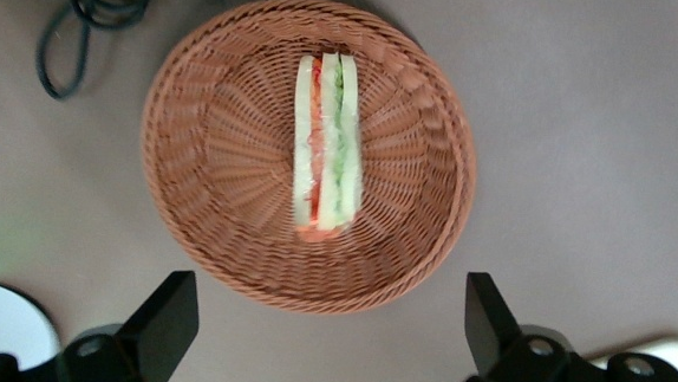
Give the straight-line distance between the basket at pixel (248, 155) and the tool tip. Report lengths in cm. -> Approximately 30cm
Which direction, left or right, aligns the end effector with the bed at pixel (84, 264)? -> Not in frame
